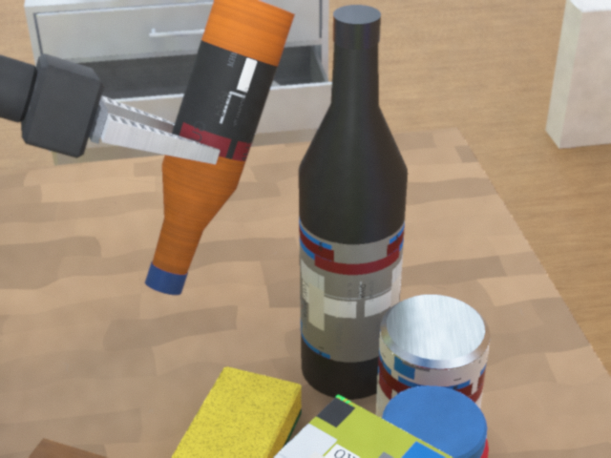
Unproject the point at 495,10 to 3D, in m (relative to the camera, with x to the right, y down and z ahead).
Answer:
(0.733, -0.843, 3.675)

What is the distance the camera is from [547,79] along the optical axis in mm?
3200

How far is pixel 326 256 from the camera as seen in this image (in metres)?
0.662

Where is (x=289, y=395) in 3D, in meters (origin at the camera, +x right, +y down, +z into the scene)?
(-0.012, 0.122, 0.698)

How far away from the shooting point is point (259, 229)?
0.922 metres

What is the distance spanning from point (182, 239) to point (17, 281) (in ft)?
0.726

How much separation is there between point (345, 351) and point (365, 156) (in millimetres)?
163

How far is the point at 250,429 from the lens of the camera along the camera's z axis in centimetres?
67.1

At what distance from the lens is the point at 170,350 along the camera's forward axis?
0.784m

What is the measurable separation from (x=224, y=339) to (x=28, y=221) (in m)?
0.268

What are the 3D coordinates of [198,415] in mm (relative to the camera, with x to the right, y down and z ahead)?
(-77, 134, 683)

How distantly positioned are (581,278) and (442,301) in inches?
69.78

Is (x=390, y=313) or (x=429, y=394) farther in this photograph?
(x=390, y=313)

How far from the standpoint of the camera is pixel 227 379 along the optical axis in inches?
28.04

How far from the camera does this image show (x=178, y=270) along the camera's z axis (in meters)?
0.728

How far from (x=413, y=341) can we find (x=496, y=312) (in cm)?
21.2

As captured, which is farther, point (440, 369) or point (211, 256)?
point (211, 256)

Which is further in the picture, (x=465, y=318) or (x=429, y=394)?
(x=465, y=318)

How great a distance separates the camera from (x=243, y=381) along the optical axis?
0.710 metres

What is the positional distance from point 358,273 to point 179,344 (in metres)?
0.200

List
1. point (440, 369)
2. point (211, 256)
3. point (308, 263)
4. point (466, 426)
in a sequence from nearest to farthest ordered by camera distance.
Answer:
point (466, 426) → point (440, 369) → point (308, 263) → point (211, 256)

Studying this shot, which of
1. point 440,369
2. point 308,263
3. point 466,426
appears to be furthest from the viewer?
point 308,263

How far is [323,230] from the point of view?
2.135 ft
